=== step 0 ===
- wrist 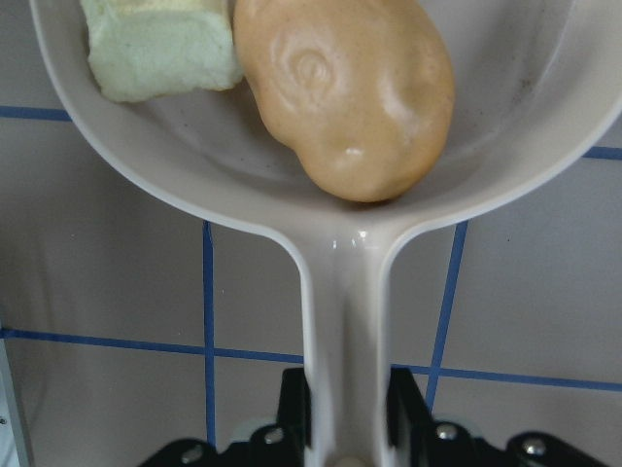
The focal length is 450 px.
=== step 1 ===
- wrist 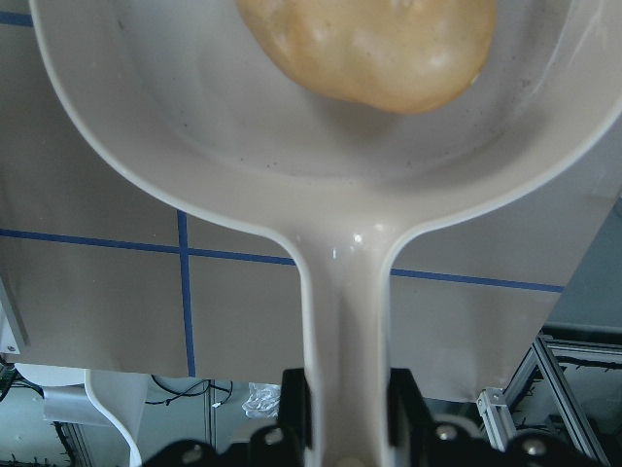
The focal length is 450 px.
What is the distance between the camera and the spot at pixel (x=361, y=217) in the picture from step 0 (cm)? 15.7 cm
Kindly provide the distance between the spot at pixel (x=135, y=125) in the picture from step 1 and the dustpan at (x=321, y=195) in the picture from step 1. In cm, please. 8.3 cm
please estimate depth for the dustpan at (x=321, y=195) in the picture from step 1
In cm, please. 19.1 cm
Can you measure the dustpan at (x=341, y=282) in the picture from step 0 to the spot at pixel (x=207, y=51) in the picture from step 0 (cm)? 9.8 cm
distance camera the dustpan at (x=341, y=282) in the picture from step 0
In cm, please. 15.0 cm
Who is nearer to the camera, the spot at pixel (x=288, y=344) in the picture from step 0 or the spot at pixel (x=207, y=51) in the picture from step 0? the spot at pixel (x=207, y=51) in the picture from step 0
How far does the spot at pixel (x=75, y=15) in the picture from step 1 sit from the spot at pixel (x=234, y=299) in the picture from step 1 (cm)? 43.8 cm
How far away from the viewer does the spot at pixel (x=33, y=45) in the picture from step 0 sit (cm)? 38.6 cm
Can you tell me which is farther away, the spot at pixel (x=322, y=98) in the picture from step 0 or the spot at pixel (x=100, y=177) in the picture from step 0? the spot at pixel (x=100, y=177) in the picture from step 0
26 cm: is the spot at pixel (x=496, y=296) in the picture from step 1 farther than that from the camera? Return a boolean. true
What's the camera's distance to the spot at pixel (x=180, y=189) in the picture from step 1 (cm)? 16.3 cm
